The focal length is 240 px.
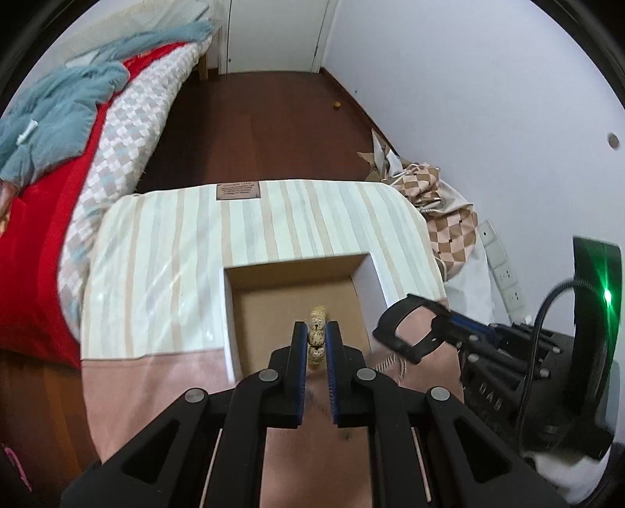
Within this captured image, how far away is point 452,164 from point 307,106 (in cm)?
107.5

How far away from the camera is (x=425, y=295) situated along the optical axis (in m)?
0.359

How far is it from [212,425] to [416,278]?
37.4cm

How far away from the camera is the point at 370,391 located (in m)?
0.067

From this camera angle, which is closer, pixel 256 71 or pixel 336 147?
pixel 336 147

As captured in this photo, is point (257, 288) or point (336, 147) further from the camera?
point (336, 147)

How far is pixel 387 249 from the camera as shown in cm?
38.4

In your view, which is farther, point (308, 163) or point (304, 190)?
point (308, 163)

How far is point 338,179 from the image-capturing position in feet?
3.643

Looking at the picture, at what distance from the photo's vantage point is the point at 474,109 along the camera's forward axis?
619 millimetres

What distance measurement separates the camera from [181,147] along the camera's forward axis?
1.017 m

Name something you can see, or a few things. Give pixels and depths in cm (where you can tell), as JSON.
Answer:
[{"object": "beige bead bracelet", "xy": [316, 338]}, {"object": "watch", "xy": [402, 328]}, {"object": "open cardboard box", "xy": [297, 270], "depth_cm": 28.9}, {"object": "checked bag", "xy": [449, 219], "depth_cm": 74.4}]

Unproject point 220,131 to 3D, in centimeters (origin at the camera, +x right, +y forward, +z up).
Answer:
(-52.8, 112.0, 74.9)

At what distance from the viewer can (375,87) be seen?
1149 millimetres

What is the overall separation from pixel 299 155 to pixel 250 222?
0.922 meters

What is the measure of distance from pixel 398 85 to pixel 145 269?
137.2 cm

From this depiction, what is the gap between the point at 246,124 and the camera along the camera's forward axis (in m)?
1.183

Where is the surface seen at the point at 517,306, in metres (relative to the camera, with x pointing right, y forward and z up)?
(0.727, 0.621, -0.150)
